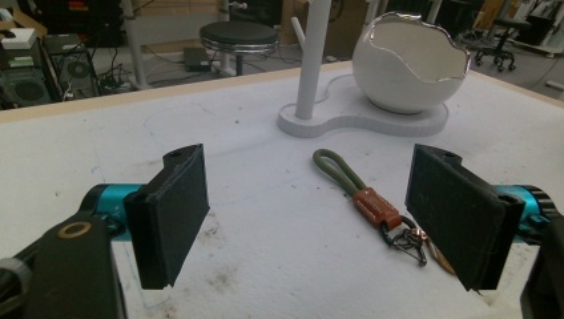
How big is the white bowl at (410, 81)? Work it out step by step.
Actual span ≈ 12.6 cm
Edges: (357, 41), (455, 90)
Span in the image = √((455 − 357)² + (90 − 41)²) = 110 px
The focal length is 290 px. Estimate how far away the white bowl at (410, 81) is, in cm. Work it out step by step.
Depth = focal length × actual span / span in the image = 290 × 12.6 / 110 = 33.2 cm
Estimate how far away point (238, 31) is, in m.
1.137
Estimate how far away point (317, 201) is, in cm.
24.5
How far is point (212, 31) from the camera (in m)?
1.097
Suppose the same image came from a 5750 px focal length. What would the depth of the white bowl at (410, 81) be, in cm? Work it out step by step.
Depth = focal length × actual span / span in the image = 5750 × 12.6 / 110 = 658.6 cm
